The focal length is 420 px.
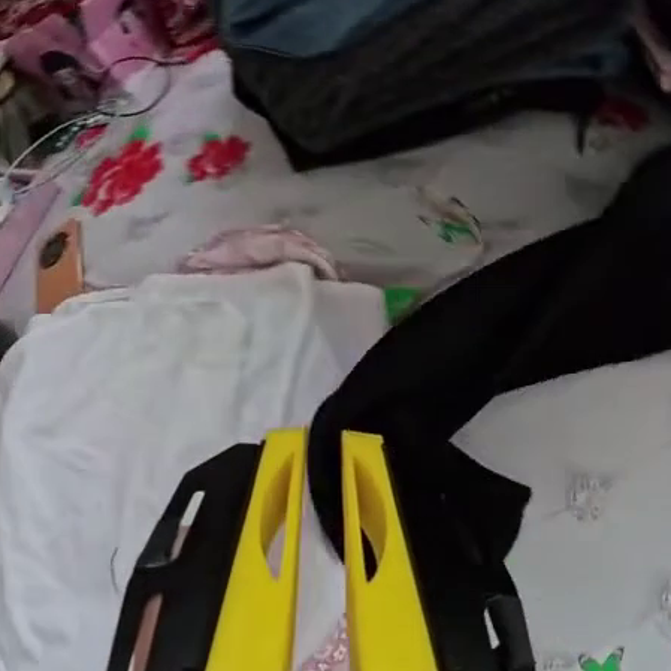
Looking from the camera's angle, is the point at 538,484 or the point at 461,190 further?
the point at 461,190

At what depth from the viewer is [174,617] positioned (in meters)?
0.06

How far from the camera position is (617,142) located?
40.1 cm

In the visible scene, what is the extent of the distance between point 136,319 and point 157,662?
0.964ft

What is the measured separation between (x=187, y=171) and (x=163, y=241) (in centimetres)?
11.1

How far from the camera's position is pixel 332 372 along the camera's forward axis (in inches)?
11.07

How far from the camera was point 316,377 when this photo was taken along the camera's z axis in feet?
0.91

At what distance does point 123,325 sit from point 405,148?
0.34 m

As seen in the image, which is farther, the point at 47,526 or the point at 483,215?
the point at 483,215

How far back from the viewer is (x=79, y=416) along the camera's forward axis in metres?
0.27

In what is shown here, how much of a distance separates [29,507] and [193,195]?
15.34 inches

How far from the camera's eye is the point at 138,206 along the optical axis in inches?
20.16

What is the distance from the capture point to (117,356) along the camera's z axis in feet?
0.96

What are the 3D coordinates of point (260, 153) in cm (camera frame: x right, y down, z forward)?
(-8.9, -22.6, 49.8)

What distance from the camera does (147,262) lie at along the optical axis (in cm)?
46.5

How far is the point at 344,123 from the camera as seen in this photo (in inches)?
15.10

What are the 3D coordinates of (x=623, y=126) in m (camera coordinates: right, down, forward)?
(0.333, -0.267, 0.409)

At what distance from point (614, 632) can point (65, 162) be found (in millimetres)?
935

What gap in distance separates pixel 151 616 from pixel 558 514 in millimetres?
307

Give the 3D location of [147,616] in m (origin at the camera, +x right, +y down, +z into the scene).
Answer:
(-0.035, 0.049, 0.059)
